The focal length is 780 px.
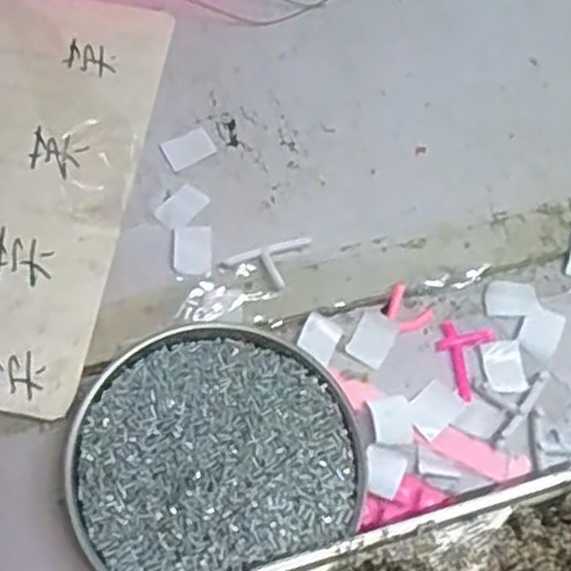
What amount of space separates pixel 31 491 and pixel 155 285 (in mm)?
120

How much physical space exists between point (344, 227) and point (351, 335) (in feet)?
0.206

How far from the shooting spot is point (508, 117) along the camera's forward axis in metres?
0.490

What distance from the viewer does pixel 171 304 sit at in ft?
1.344

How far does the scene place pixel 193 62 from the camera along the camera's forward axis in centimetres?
48.6

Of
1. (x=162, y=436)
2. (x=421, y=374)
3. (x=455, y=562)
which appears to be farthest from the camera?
(x=421, y=374)

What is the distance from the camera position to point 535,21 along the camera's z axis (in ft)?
1.747

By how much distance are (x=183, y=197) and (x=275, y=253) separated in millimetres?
64

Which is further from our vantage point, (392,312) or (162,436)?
(392,312)

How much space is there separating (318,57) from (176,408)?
249mm

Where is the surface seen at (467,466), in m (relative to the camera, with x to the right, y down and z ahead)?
(0.089, 0.089, 0.396)

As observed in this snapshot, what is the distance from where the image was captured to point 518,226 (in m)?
0.457

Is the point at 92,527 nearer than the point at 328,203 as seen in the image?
Yes

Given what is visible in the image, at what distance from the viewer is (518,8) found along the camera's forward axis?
1.764ft

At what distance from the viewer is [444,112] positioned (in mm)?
489

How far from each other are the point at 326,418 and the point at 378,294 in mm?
83

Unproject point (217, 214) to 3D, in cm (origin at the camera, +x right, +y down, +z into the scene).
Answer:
(-3.9, -4.0, 43.8)

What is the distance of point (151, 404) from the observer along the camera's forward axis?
1.247 feet

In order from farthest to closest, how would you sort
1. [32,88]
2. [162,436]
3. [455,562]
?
[32,88] → [162,436] → [455,562]

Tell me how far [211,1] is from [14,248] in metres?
0.218

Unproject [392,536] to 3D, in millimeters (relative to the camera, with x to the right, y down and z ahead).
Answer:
(44, 106, 338)

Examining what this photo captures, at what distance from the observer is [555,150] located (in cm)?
48.2

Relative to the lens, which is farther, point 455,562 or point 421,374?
point 421,374
